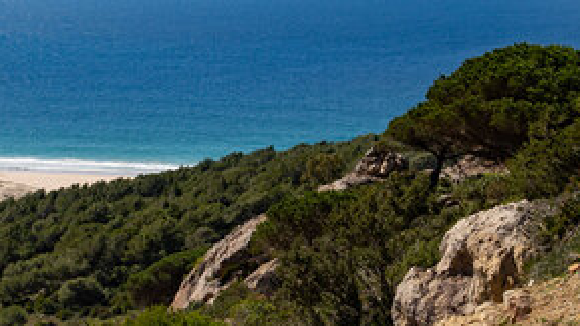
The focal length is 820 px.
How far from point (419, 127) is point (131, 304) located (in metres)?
15.5

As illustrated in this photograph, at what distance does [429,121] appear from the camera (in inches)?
945

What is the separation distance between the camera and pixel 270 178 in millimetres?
46503

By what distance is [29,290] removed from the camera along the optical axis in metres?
40.6

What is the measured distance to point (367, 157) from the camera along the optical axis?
102 ft

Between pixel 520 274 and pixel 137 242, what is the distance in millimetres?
32114

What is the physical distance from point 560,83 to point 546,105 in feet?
7.49

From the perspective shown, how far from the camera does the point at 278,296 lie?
17.9 meters

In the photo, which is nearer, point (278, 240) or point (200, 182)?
point (278, 240)

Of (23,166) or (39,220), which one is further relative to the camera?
(23,166)

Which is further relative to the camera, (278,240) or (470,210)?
(278,240)

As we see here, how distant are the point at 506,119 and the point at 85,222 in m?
31.7

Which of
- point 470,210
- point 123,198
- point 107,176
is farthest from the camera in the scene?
point 107,176

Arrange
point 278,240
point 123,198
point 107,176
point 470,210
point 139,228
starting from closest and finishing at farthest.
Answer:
point 470,210, point 278,240, point 139,228, point 123,198, point 107,176

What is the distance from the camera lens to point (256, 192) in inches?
1745

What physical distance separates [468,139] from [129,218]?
27232mm

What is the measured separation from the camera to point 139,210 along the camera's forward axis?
48.9 metres

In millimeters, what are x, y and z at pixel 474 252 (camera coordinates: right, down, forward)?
(2760, 1341, 12014)

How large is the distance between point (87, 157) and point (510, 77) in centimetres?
6374

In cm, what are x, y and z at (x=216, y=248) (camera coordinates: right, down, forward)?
(-258, 307, 2954)

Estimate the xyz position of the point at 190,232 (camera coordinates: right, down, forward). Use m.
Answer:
(-4.86, 3.46, 41.10)

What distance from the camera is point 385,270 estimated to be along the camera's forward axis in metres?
16.5

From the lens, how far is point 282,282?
17786 mm
